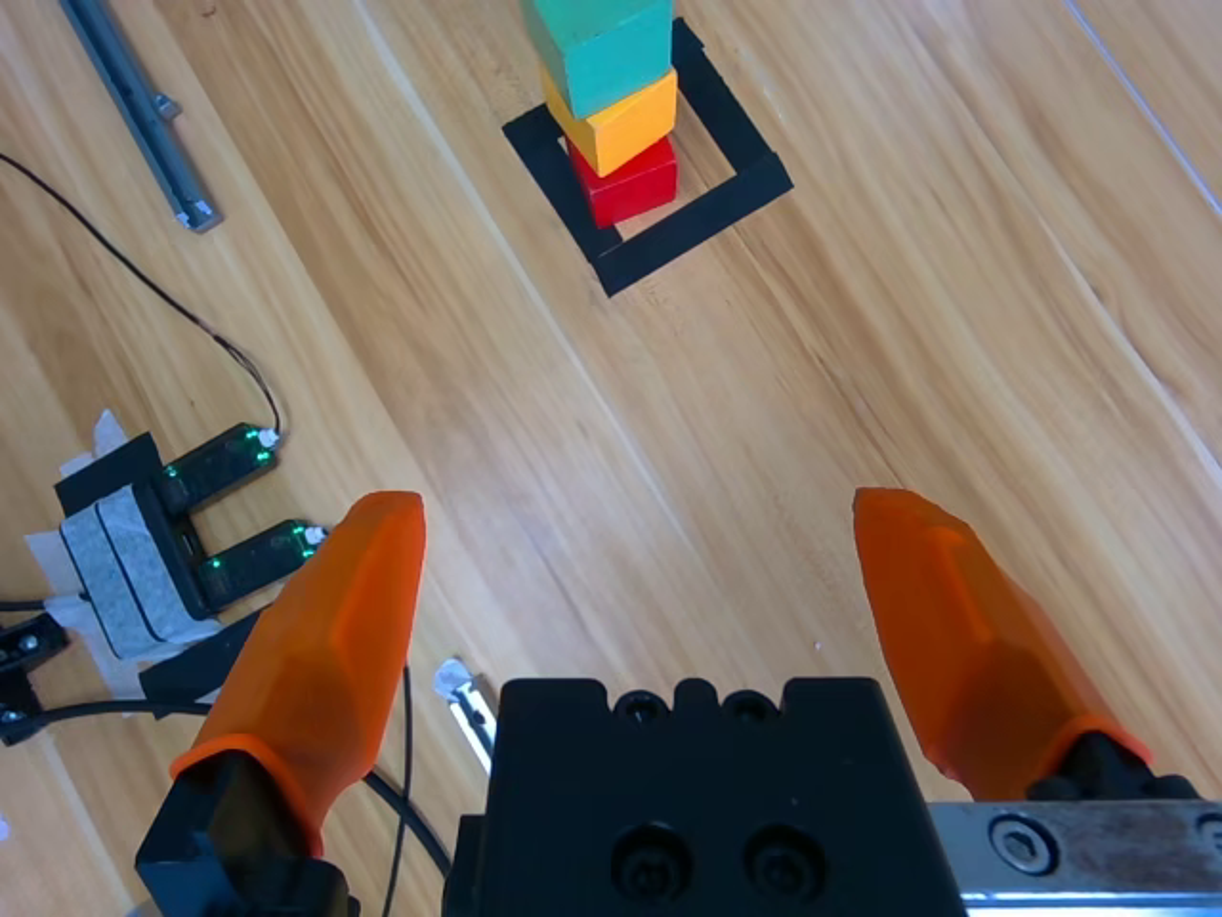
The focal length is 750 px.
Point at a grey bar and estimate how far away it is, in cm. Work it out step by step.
Position in the image: (132, 106)
Edge pixels: (125, 120), (165, 98)
Apparent span = √((165 - 125)² + (120 - 98)²) = 46 px
Physical span ≈ 2.2 cm
Distance = focal length × physical span / apparent span = 750 × 2.2 / 46 = 35.9 cm
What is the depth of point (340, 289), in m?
0.365
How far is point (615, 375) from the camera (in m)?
0.353
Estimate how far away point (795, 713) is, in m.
0.079
